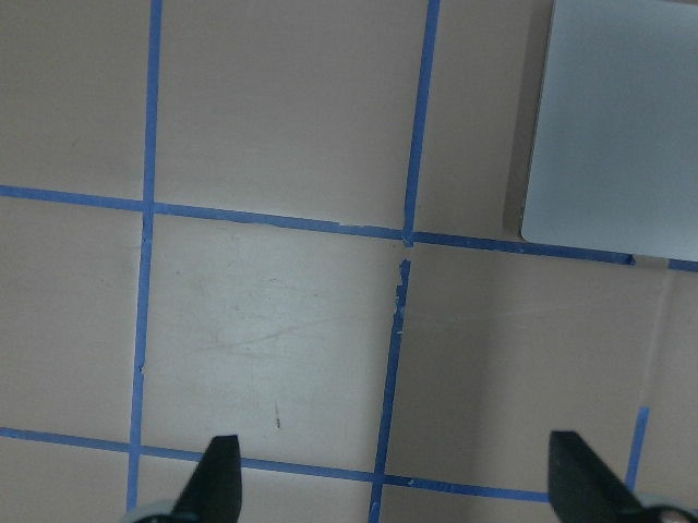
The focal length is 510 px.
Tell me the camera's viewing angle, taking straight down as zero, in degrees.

8 deg.

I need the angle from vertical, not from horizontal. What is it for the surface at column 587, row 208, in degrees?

90 deg.

